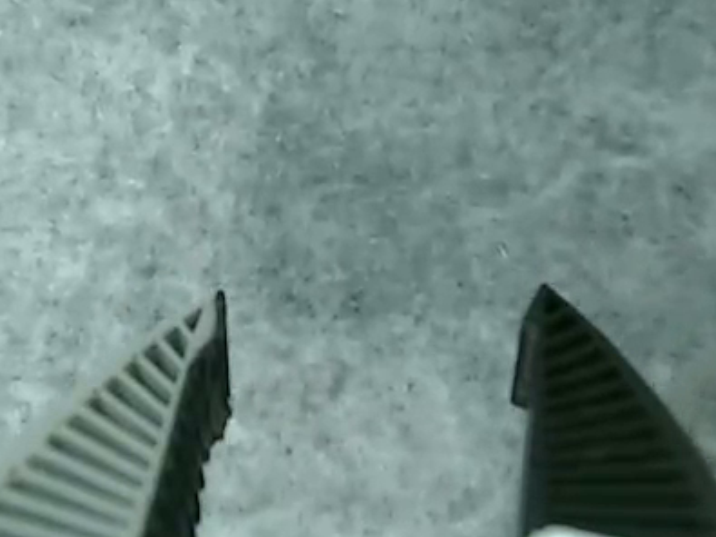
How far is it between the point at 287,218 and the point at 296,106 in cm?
1.9

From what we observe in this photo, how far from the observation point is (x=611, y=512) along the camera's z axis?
8.7 centimetres

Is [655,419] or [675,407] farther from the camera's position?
[675,407]

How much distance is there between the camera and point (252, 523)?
0.495ft

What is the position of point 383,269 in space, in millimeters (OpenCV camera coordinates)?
(4, 0, 139)

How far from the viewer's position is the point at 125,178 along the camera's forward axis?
0.130m

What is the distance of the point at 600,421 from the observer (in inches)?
3.92

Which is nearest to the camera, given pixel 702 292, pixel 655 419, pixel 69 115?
pixel 655 419

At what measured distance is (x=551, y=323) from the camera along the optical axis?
0.119 m

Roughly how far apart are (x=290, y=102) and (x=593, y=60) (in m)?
0.050

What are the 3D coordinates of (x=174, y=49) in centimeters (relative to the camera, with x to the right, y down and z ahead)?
(-2.8, -3.4, 12.4)

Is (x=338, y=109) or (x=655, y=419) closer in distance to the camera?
(x=655, y=419)

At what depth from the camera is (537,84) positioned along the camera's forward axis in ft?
0.437

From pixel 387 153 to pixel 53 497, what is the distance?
73 mm

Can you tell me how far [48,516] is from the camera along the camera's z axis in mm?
84

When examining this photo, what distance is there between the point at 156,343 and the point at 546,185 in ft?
0.227

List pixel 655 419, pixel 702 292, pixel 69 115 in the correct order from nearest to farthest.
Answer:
pixel 655 419 < pixel 69 115 < pixel 702 292

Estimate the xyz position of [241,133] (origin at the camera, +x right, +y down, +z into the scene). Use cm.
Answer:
(-1.9, -2.2, 12.9)

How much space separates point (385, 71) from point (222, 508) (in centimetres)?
8.2

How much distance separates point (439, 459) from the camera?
0.151m

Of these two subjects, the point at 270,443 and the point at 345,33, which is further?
the point at 270,443

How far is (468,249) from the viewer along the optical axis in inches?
5.50

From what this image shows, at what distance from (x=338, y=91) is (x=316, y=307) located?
37 millimetres
